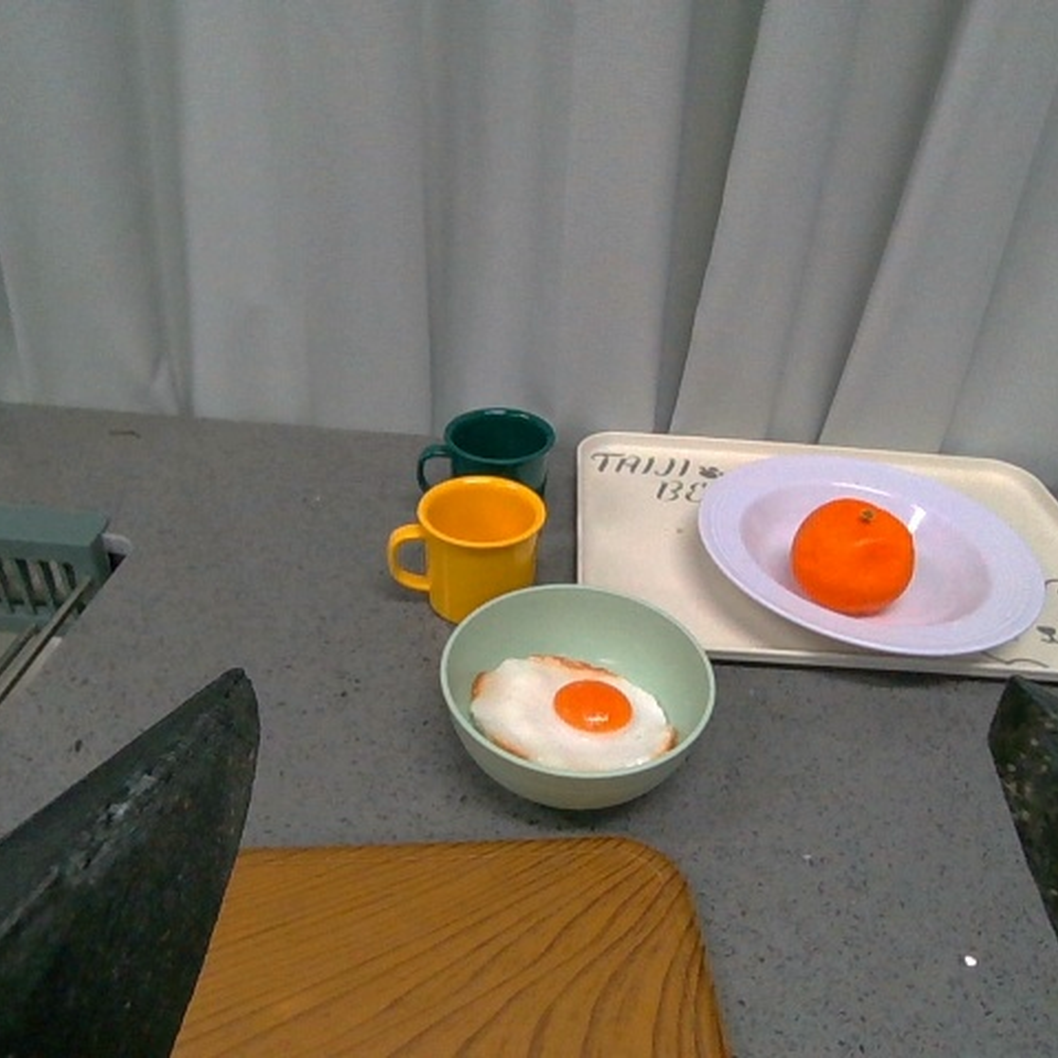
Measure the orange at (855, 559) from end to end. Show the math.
Actual size ≈ 7.3 cm
Edge pixels: (797, 530), (906, 584)
Size in pixels = √((906 − 797)² + (584 − 530)²) = 122 px
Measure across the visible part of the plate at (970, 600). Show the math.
Actual size ≈ 22.6 cm
Edge pixels: (704, 499), (1039, 611)
Size in pixels = √((1039 − 704)² + (611 − 499)²) = 353 px
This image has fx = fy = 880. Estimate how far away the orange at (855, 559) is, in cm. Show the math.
Depth = focal length × actual size / size in pixels = 880 × 7.3 / 122 = 52.7 cm
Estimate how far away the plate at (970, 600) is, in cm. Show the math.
Depth = focal length × actual size / size in pixels = 880 × 22.6 / 353 = 56.3 cm
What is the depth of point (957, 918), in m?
0.390
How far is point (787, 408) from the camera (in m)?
0.734
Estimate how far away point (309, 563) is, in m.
0.596
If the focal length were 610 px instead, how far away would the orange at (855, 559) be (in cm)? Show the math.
Depth = focal length × actual size / size in pixels = 610 × 7.3 / 122 = 36.5 cm
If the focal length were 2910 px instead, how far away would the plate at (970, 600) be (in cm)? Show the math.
Depth = focal length × actual size / size in pixels = 2910 × 22.6 / 353 = 186.3 cm
